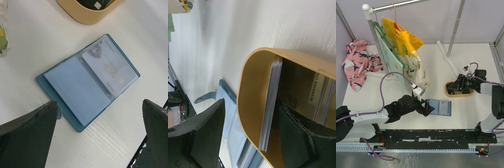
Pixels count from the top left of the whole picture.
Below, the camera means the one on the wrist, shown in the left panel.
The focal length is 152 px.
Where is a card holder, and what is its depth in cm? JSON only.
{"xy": [89, 82], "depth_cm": 24.2}
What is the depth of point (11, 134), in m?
0.073
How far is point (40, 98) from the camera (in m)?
0.216
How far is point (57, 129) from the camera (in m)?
0.214
